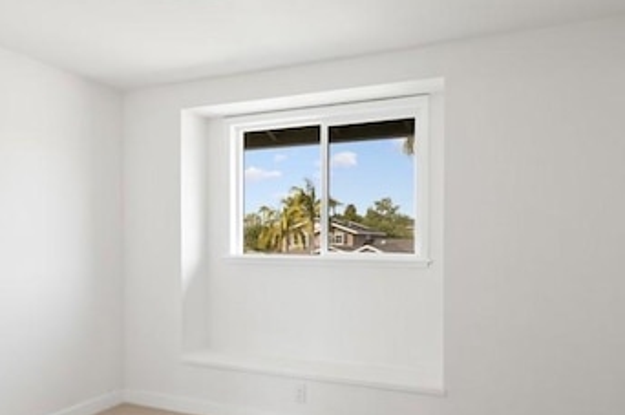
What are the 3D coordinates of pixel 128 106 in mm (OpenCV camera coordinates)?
(-1398, -751, 3981)

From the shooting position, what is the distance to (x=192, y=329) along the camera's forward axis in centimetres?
379

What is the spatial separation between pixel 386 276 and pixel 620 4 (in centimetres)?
202

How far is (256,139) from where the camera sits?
404cm

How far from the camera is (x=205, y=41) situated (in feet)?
9.79

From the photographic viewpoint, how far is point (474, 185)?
110 inches

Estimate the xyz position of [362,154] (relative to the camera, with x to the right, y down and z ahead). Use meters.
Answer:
(0.37, -0.37, 3.63)

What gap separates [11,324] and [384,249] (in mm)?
2429

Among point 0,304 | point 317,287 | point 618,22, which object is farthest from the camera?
point 317,287

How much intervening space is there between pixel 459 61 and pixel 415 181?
84 centimetres

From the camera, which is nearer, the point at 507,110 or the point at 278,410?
the point at 507,110

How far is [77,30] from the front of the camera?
9.38 feet

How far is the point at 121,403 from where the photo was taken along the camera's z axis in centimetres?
381

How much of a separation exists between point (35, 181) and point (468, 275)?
2760mm

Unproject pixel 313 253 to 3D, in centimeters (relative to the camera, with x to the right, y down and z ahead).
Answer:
(2, 36, 372)

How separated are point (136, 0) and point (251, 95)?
1112 mm

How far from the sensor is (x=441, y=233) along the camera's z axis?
3.28 meters

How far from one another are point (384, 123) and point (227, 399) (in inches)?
88.4

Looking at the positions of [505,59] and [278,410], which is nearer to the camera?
[505,59]

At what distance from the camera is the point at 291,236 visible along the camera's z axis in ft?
12.6

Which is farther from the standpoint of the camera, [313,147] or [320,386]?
[313,147]

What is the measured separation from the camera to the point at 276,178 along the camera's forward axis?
3.95 meters

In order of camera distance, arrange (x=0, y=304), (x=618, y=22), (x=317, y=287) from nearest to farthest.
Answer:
(x=618, y=22) → (x=0, y=304) → (x=317, y=287)
